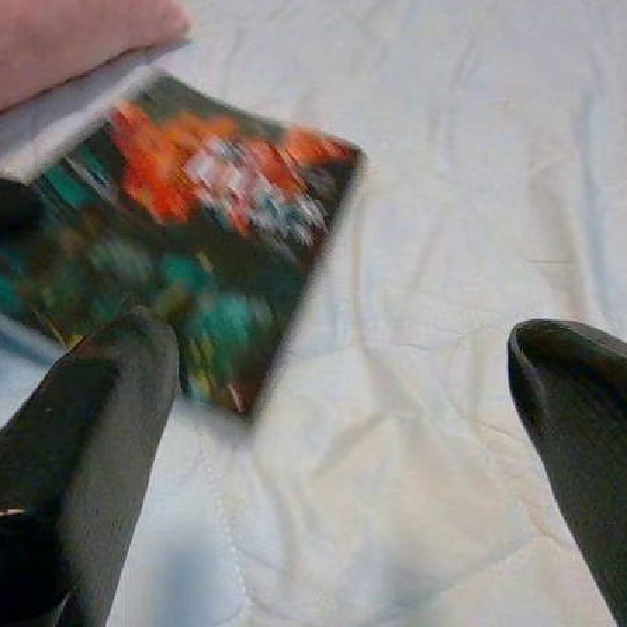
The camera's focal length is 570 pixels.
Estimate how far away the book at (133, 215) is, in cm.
28.7
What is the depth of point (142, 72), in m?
0.427
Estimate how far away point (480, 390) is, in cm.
25.6
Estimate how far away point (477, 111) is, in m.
0.423
